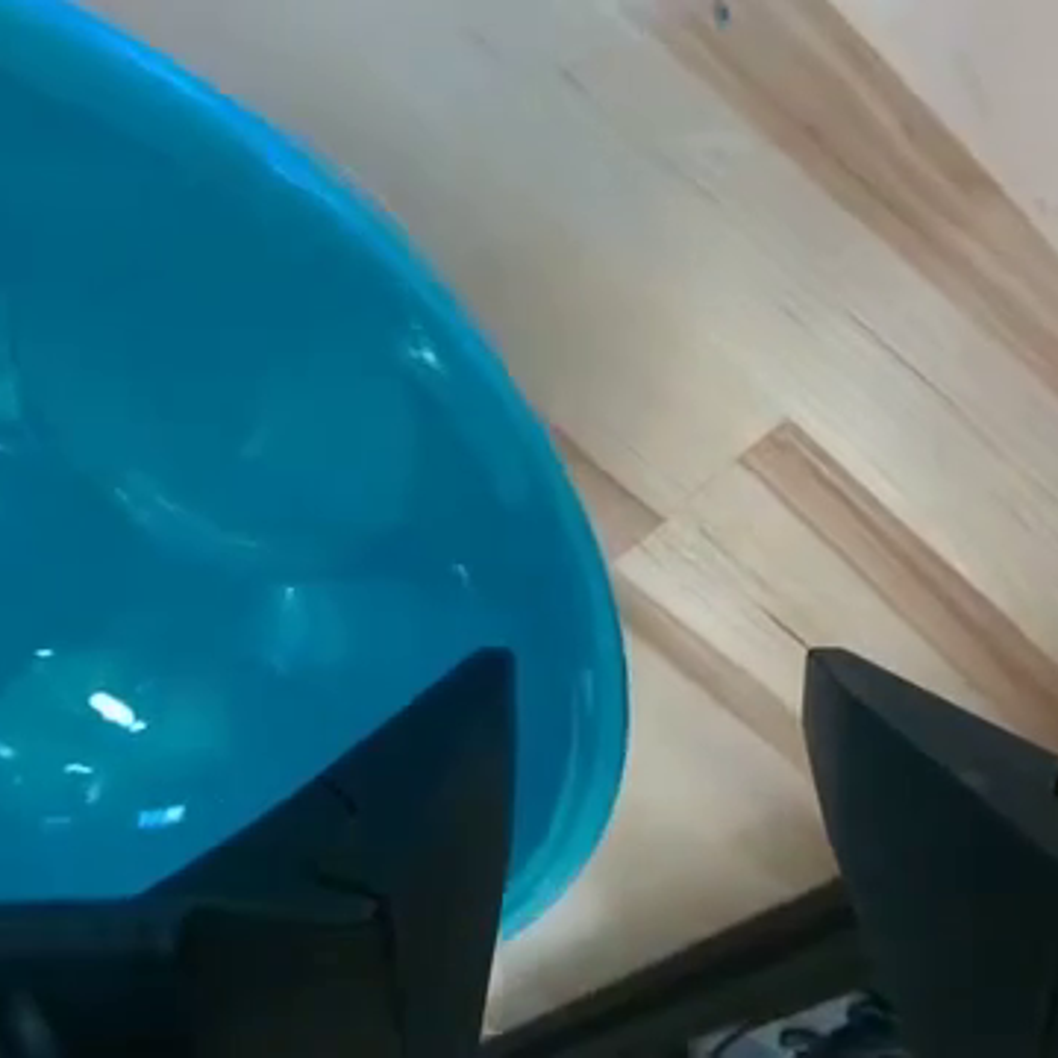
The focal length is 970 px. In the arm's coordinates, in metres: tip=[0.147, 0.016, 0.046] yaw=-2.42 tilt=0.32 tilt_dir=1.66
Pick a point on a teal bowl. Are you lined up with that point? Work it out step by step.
Teal bowl: pixel (110, 474)
Spot straight below the gripper: (727, 428)
Offset right in the picture: about -0.097 m
Offset up in the picture: about -0.006 m
Picture right, in the arm's axes = (cos(yaw), sin(yaw)) = (cos(-2.42), sin(-2.42)) = (-0.751, -0.661)
Picture up, in the arm's axes = (-sin(yaw), cos(yaw)) = (0.661, -0.751)
Move = offset right * picture right + offset up * picture up = -0.097 * (-0.751, -0.661) + (-0.006) * (0.661, -0.751) = (0.069, 0.069) m
Goal = tip + move = (0.147, 0.016) + (0.069, 0.069) = (0.216, 0.085) m
Length of the move = sqrt(0.069^2 + 0.069^2) = 0.098 m
Lined up (within 0.02 m)? 0.098 >= 0.02, so no
